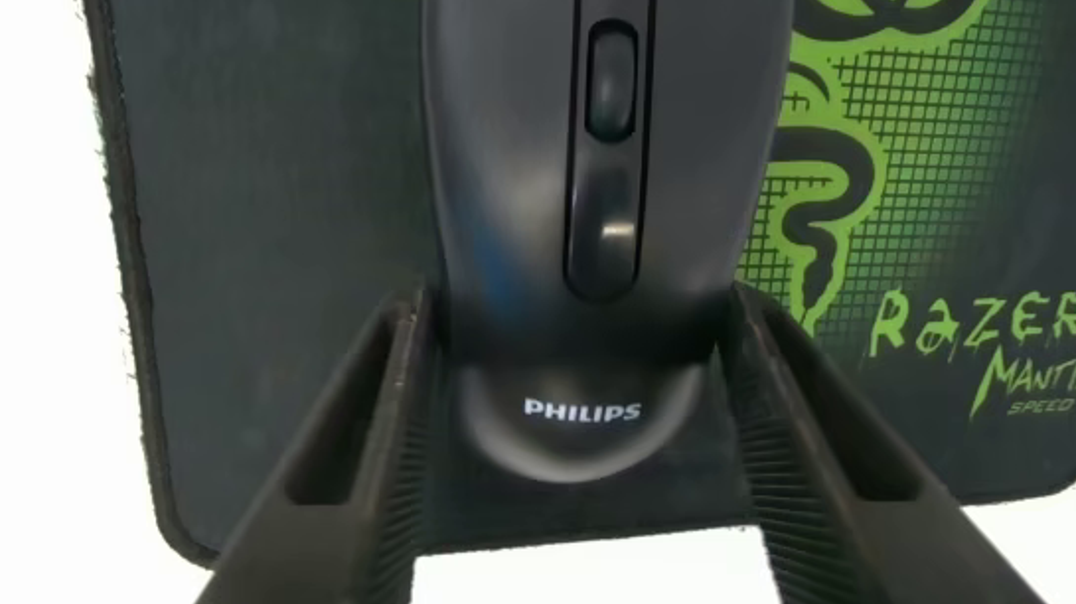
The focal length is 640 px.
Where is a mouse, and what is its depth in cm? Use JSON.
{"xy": [605, 75], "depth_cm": 8.9}
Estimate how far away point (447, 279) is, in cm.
10.8
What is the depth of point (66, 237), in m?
0.131
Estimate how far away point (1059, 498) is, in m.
0.205
